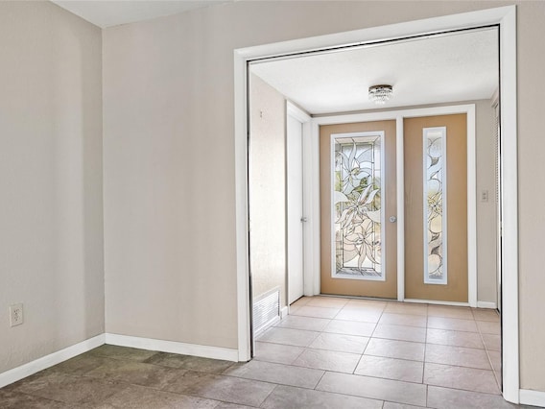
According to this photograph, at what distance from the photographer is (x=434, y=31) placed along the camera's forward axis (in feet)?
7.94

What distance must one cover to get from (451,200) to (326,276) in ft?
5.29

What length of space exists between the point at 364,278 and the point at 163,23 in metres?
3.30

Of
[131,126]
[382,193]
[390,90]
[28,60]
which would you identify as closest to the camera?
[28,60]

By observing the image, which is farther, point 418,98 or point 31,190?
point 418,98

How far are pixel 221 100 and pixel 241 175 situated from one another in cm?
55

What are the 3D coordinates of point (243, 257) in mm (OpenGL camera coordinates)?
(-200, -363, -2845)

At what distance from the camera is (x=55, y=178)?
2.86 m

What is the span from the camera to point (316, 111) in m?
4.76

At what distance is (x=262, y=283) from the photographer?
143 inches

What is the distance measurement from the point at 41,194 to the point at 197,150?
106cm

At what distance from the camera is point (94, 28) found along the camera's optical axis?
10.5 ft

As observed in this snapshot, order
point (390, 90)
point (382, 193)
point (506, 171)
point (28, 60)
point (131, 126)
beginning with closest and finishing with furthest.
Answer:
point (506, 171) < point (28, 60) < point (131, 126) < point (390, 90) < point (382, 193)

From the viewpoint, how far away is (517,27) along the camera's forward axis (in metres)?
2.23

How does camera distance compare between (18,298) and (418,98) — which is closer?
(18,298)

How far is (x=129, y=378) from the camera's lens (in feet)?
8.52

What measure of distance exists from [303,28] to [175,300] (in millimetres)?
2075

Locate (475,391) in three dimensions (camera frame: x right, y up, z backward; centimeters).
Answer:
(116, -107, -238)

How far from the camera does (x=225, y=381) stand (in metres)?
2.54

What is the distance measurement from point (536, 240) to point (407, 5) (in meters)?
1.51

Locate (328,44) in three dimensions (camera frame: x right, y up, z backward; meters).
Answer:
(0.35, 1.01, -2.63)

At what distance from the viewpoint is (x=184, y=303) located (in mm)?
3022
